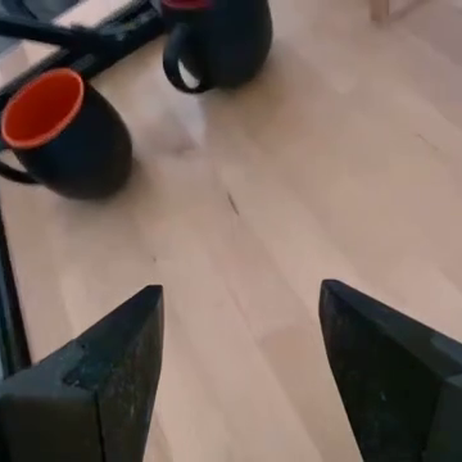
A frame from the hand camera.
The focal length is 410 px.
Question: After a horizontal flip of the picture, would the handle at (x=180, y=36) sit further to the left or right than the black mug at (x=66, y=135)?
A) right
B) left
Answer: B)

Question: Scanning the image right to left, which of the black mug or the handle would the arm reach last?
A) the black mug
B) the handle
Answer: A)

